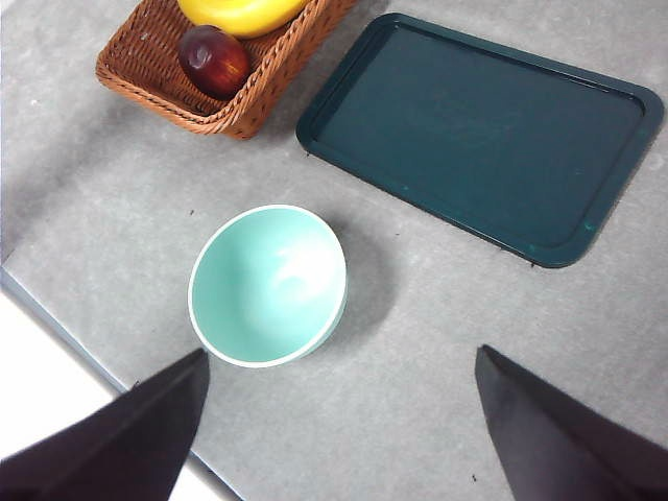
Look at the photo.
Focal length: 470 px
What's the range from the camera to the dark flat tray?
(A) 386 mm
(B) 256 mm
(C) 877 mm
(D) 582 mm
A
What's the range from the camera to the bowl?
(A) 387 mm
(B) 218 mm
A
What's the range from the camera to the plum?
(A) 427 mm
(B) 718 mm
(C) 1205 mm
A
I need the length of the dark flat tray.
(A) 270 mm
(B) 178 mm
A
